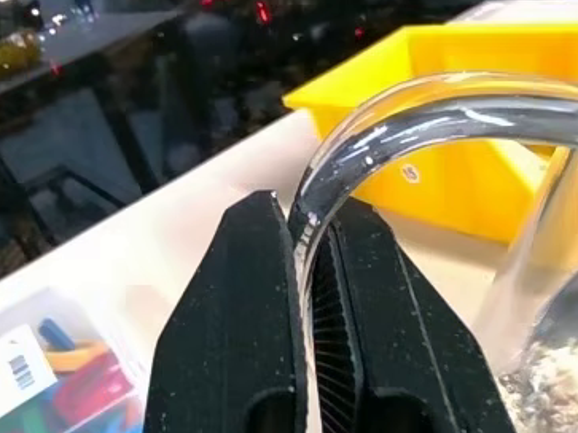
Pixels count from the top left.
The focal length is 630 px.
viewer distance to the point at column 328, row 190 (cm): 8.1
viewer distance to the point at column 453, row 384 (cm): 6.4
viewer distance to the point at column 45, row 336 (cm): 27.4
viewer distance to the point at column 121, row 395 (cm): 23.7
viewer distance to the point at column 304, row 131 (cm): 55.1
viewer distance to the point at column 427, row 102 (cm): 7.7
